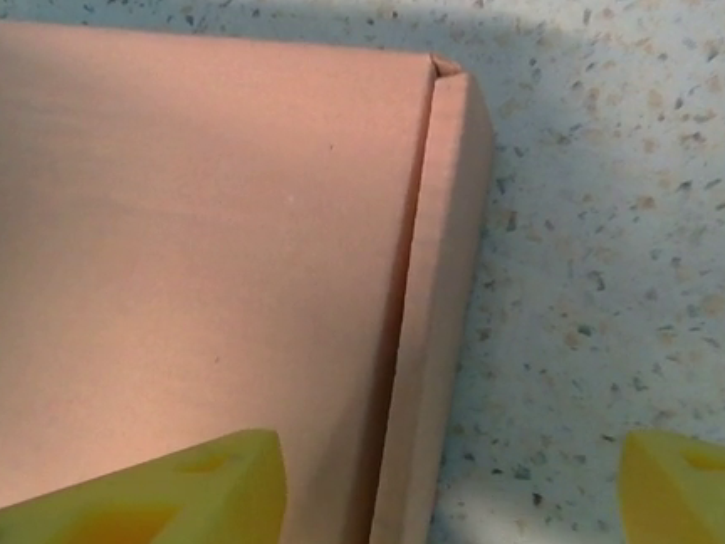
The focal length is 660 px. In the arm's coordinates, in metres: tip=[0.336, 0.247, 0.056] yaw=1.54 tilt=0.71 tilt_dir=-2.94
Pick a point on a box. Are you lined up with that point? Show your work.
Box: pixel (178, 240)
Where the gripper would land if lowered straight down: (491, 434)
Gap right in the picture: about -0.048 m
Gap up in the picture: about 0.035 m
Picture right, in the arm's axes = (cos(yaw), sin(yaw)) = (cos(1.54), sin(1.54)) = (0.031, 1.000)
Picture up, in the arm's axes = (-sin(yaw), cos(yaw)) = (-1.000, 0.031)
Move = gap right * picture right + gap up * picture up = -0.048 * (0.031, 1.000) + 0.035 * (-1.000, 0.031) = (-0.036, -0.047) m
Goal = tip + move = (0.336, 0.247) + (-0.036, -0.047) = (0.300, 0.200) m
Distance to move = sqrt((-0.036)^2 + (-0.047)^2) = 0.059 m
Lined up (within 0.02 m)? 0.059 >= 0.02, so no
